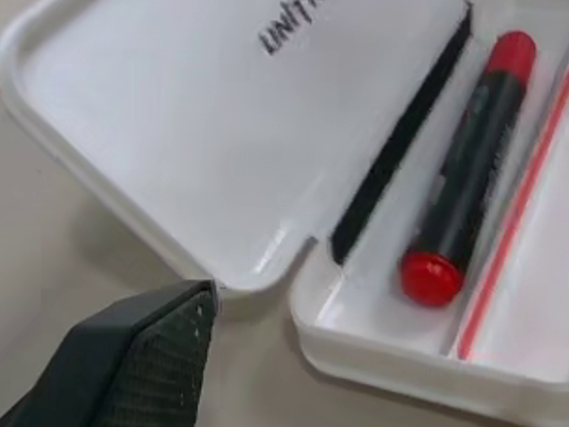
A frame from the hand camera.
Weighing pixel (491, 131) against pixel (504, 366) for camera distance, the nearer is pixel (504, 366).
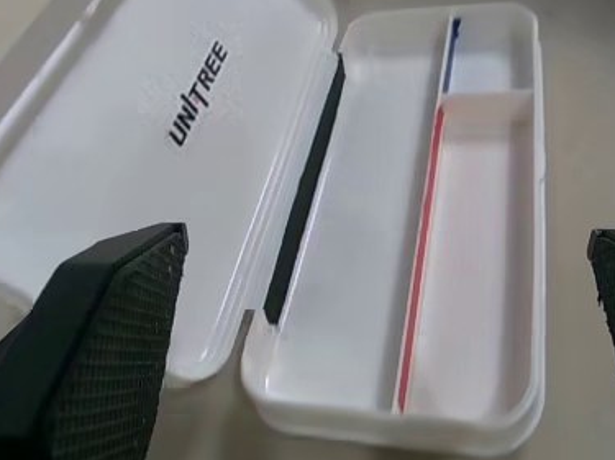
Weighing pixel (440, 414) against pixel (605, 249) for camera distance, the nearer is pixel (605, 249).
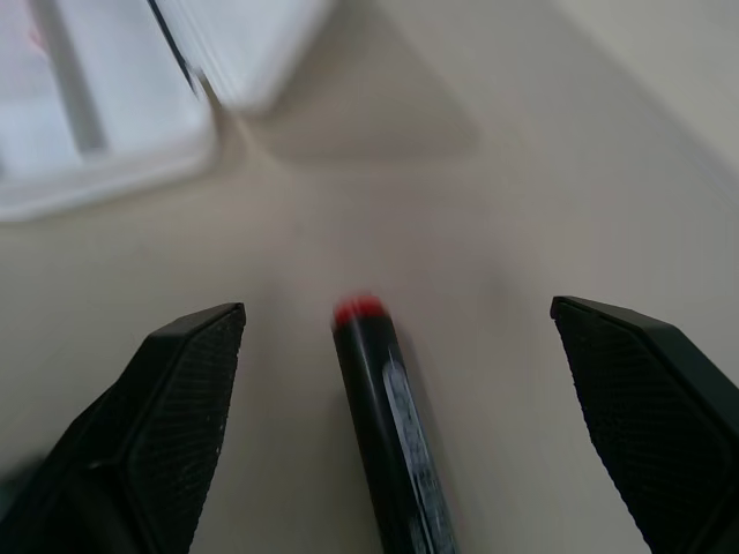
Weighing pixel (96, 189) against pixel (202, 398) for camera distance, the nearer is pixel (202, 398).
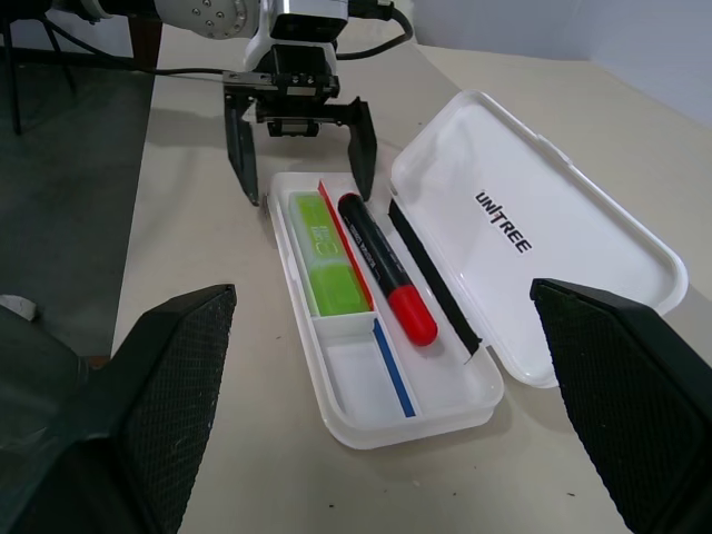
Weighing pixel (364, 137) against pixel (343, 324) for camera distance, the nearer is pixel (343, 324).
